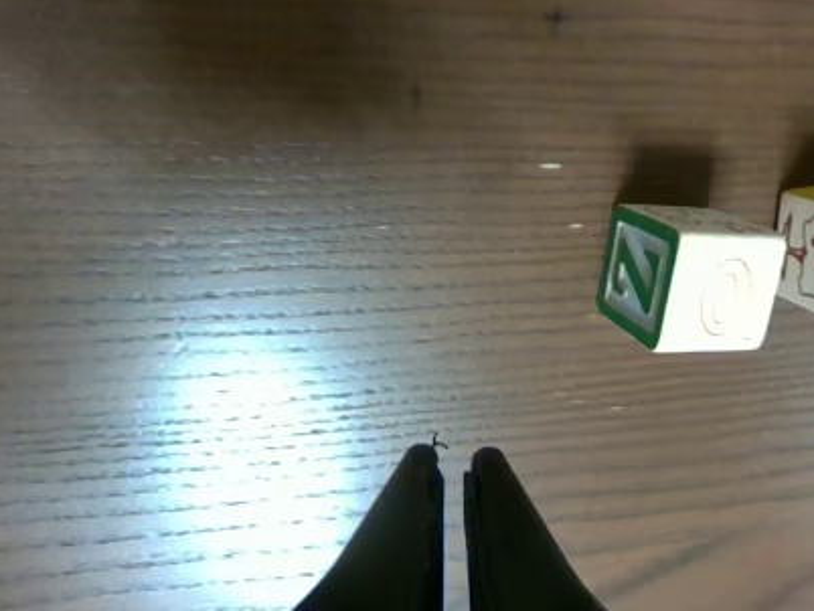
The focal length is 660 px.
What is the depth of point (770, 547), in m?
0.228
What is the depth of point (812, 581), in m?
0.241
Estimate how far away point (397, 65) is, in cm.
14.7
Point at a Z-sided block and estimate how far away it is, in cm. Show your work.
Position in the image: (695, 259)
Edge pixels: (605, 266), (774, 296)
Span in pixels = sqrt((774 - 605)^2 + (296 - 266)^2) = 172 px
Actual span ≈ 4.1 cm
Depth = focal length * actual span / span in pixels = 660 * 4.1 / 172 = 15.7 cm
